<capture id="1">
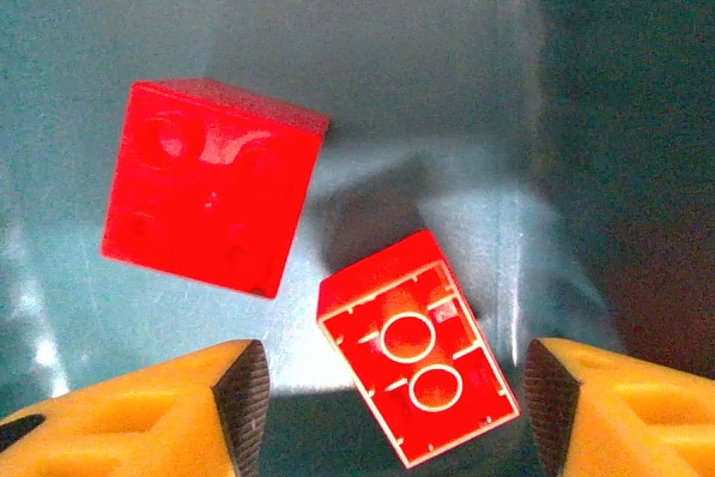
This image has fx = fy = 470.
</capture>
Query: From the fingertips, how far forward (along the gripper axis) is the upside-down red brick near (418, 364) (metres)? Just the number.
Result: 0.010
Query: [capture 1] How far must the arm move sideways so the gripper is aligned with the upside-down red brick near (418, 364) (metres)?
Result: 0.005 to the right
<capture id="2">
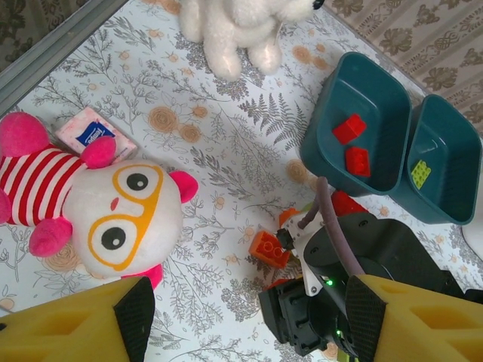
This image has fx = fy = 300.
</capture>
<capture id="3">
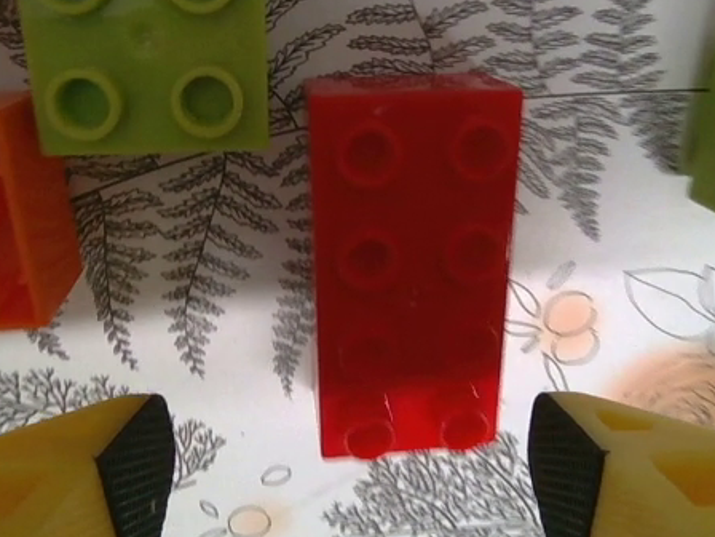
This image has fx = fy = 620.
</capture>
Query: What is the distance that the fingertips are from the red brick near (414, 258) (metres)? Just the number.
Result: 0.027
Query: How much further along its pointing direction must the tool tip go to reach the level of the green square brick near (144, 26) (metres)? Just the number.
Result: 0.013
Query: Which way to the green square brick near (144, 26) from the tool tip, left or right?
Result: left
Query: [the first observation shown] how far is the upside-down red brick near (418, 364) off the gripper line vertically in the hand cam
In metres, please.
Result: 0.012 down
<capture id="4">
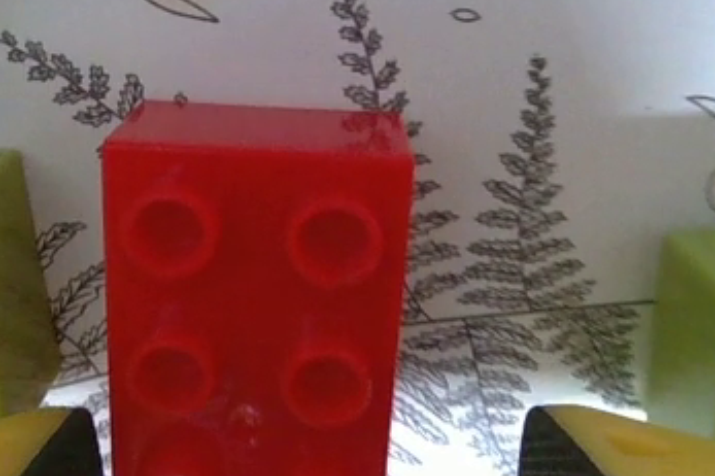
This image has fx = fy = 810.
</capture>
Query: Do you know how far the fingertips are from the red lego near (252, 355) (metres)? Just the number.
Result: 0.016
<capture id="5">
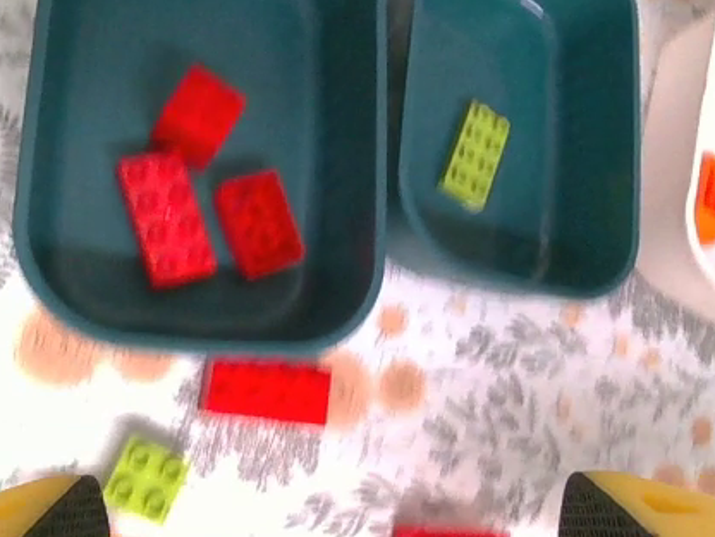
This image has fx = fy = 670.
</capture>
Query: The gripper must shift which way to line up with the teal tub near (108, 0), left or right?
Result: left
